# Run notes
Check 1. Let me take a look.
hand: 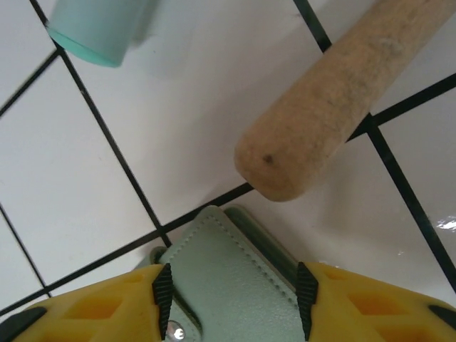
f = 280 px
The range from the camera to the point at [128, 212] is 139 mm.
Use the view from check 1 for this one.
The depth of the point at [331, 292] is 68 mm.
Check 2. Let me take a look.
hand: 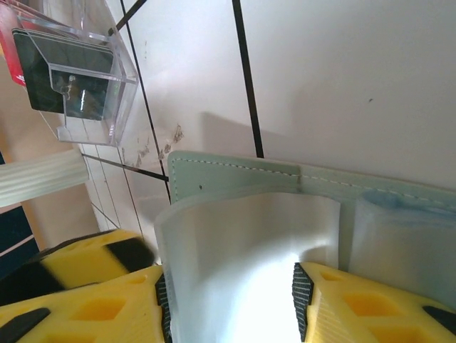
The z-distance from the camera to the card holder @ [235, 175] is 113 mm.
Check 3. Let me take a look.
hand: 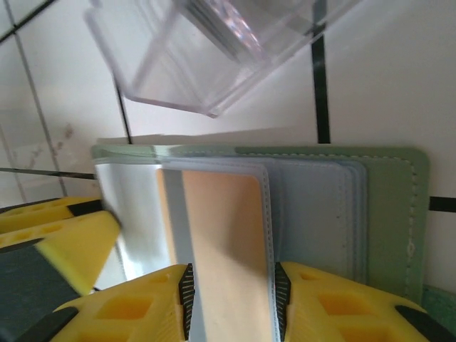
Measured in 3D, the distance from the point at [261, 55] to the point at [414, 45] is 42 mm.
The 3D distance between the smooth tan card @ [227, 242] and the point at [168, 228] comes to 35 mm.
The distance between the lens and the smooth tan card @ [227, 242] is 105 mm.
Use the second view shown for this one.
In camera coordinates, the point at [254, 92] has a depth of 99 mm.
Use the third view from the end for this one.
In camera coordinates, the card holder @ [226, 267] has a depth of 121 mm.
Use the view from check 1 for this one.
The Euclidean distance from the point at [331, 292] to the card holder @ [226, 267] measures 60 mm.
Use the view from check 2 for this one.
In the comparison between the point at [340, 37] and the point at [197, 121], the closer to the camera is the point at [340, 37].
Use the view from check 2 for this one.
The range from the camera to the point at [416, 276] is 71 mm.
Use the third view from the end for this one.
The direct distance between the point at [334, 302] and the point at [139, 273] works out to 53 mm.
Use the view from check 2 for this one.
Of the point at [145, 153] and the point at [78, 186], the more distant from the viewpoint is the point at [78, 186].
